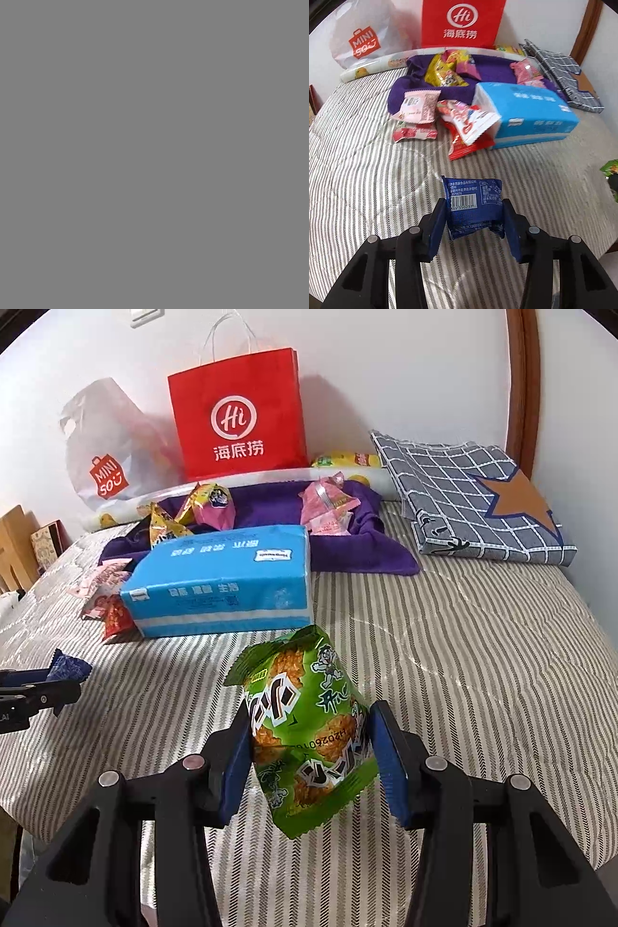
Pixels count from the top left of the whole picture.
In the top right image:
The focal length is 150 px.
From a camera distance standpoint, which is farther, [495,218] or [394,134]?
[394,134]

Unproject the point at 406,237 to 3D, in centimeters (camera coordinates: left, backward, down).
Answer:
(3.2, -6.6, 4.4)

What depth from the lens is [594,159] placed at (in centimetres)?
20.9

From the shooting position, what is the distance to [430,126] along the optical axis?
184mm

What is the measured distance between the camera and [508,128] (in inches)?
6.26

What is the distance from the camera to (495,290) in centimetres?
9.4

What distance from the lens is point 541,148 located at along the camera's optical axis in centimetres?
20.4

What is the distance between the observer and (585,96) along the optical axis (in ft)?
1.122

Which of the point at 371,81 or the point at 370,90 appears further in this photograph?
the point at 371,81

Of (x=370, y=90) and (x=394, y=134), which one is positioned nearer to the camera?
(x=394, y=134)

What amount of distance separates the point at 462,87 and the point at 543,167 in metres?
0.169

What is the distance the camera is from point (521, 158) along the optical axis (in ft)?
0.617

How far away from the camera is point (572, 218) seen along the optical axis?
14.2 cm

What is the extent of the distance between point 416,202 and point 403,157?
0.203ft

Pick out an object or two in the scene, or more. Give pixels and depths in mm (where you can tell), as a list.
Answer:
- white plastic bag [364, 40]
- striped bed cover [357, 178]: 149 mm
- red paper bag [462, 23]
- dark blue snack packet [473, 204]: 105 mm
- purple cloth [490, 69]: 346 mm
- blue tissue pack [526, 114]: 156 mm

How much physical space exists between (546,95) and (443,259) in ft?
0.846

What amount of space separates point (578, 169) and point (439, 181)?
0.222 metres

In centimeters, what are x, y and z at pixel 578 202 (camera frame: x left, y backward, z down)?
(-16.7, -15.5, 6.7)
